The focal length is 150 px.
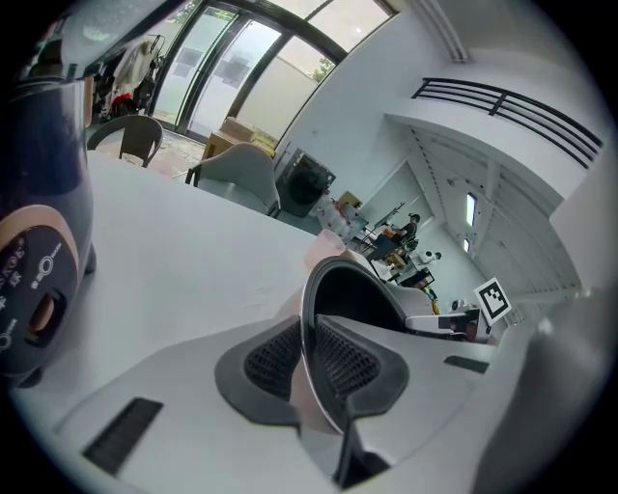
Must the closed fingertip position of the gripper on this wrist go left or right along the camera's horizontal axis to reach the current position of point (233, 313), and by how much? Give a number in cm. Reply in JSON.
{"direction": "left", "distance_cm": 12.9}

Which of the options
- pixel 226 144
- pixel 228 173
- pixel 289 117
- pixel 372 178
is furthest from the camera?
pixel 372 178

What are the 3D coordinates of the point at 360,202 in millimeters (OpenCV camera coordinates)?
(1344, -1090, 3571)

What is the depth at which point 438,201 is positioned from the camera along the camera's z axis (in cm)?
413.1

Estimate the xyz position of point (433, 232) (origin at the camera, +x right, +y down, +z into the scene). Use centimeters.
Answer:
(499.2, -50.1, 483.8)

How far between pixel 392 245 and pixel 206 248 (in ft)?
12.98

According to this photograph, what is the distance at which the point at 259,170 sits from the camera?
85.6 cm

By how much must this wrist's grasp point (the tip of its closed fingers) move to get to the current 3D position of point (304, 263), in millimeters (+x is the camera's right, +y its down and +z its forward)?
(-18, 1, 297)

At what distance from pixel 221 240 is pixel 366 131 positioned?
329.4 cm

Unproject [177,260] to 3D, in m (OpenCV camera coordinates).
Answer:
(-0.221, 0.028, 0.200)

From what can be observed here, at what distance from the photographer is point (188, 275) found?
20.0 centimetres

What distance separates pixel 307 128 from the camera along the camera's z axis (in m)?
2.18

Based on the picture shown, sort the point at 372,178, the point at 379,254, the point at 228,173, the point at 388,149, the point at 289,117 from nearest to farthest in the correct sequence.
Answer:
the point at 228,173 < the point at 289,117 < the point at 388,149 < the point at 372,178 < the point at 379,254

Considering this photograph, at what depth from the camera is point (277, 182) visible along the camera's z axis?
2.27 metres

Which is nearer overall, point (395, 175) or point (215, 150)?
point (215, 150)

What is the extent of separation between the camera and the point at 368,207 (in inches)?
149.58

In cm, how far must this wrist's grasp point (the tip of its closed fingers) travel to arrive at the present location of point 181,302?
20.5

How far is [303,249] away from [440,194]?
5.70 metres

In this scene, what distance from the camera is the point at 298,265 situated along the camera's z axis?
0.39 meters

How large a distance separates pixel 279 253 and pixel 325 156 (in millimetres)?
2872

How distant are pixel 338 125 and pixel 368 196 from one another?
1882 millimetres

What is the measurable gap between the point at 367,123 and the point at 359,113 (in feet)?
0.87

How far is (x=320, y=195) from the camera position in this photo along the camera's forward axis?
2183 mm

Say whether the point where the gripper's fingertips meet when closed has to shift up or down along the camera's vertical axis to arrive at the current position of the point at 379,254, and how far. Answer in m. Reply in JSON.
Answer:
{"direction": "down", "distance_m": 0.204}

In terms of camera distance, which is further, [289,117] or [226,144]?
[289,117]

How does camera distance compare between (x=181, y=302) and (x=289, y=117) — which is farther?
(x=289, y=117)

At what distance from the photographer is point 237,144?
0.72 meters
